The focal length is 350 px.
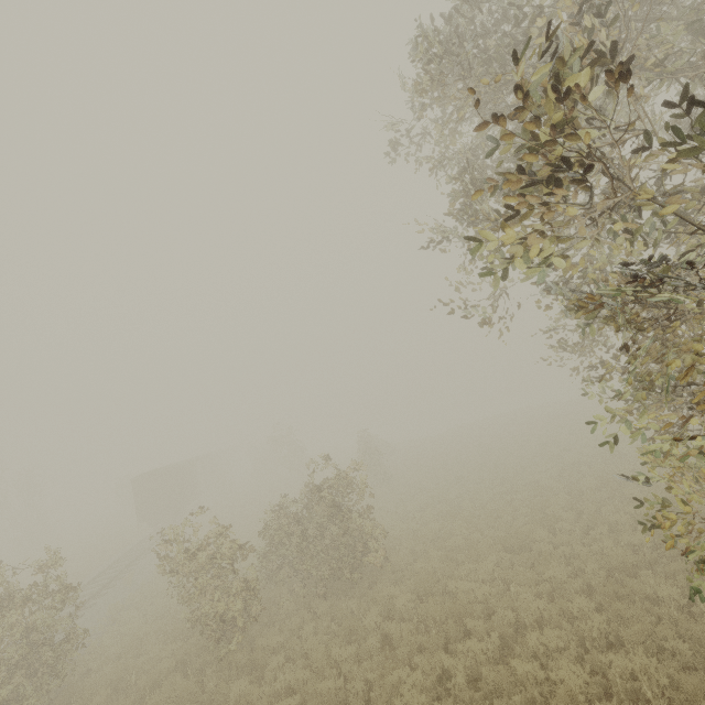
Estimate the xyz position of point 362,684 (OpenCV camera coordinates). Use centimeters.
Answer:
(23, 722, 766)

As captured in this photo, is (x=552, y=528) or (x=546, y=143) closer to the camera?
(x=546, y=143)

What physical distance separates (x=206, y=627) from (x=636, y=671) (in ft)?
33.0

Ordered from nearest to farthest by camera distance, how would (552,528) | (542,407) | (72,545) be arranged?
(552,528)
(72,545)
(542,407)

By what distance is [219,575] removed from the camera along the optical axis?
10266 millimetres

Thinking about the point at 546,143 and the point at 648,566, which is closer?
the point at 546,143

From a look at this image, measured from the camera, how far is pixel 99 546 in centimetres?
3003

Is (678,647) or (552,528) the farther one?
(552,528)

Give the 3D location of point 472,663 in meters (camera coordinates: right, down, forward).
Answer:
(2.57, 6.69, 7.58)

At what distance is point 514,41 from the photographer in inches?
225

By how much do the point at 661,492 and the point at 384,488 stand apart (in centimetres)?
1579

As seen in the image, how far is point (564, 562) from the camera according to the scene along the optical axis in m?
10.5

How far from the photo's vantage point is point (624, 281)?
10.7ft

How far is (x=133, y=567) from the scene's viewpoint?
67.5 feet

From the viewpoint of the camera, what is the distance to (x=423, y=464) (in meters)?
28.6

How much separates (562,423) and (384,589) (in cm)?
2636

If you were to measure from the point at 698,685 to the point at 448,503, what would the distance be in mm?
12803

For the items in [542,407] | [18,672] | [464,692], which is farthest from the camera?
[542,407]

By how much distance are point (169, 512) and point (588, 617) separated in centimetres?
3070
